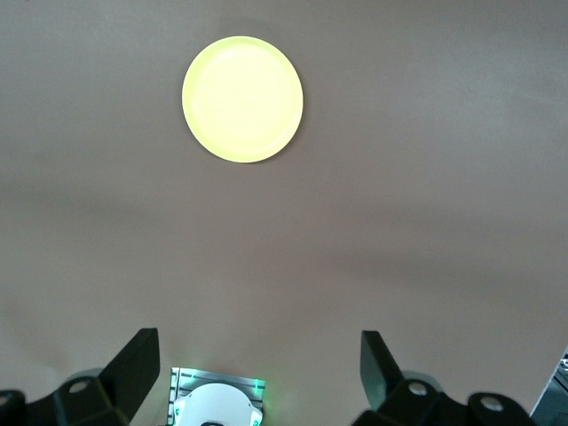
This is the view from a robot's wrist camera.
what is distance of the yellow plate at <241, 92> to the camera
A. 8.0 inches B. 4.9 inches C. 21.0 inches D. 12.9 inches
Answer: C. 21.0 inches
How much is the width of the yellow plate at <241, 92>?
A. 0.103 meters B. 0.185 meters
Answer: B. 0.185 meters
